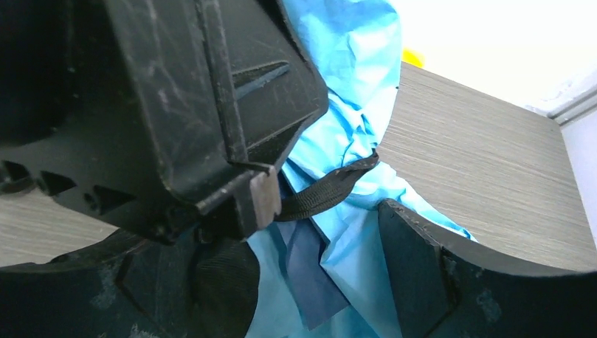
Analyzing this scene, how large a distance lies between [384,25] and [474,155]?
47.0 centimetres

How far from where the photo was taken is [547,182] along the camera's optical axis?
0.535 metres

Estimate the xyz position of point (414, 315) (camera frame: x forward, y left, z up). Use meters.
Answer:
(0.102, -0.037, -0.047)

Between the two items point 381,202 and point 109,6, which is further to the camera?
point 381,202

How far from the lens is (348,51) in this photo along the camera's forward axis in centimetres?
11.9

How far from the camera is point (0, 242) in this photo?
0.939 feet

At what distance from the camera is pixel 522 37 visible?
0.524 meters

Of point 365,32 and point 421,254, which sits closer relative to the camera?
point 421,254

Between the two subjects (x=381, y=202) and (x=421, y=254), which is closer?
(x=421, y=254)

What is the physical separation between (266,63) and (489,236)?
0.468 metres

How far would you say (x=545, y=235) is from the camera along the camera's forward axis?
0.477 m

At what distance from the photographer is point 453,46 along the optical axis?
1.832 feet

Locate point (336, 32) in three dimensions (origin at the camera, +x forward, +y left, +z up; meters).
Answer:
(0.118, -0.014, 0.051)

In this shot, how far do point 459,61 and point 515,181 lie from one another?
236 mm

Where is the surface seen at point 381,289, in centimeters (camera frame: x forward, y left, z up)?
(12.9, -3.4, -4.9)

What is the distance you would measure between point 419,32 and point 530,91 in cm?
26.6

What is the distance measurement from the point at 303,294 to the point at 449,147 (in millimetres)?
453

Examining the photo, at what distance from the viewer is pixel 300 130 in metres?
0.107

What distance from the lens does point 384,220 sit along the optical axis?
13.6 centimetres

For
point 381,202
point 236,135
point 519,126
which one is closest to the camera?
point 236,135

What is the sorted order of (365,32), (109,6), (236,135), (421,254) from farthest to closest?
(365,32) → (421,254) → (236,135) → (109,6)

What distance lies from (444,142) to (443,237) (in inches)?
17.89

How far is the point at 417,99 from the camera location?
1.749 ft
